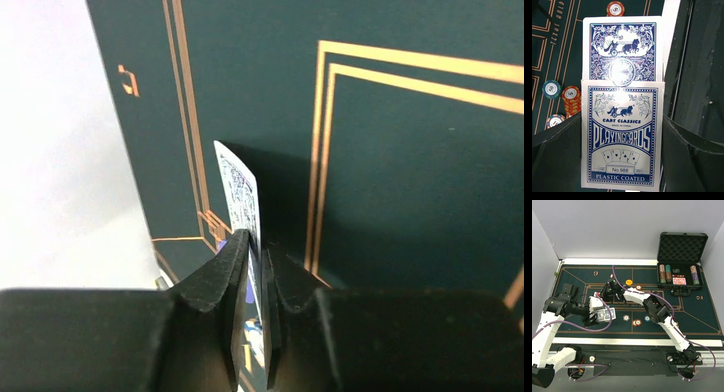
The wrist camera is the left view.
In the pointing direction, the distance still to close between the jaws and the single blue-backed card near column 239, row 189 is 2 centimetres.
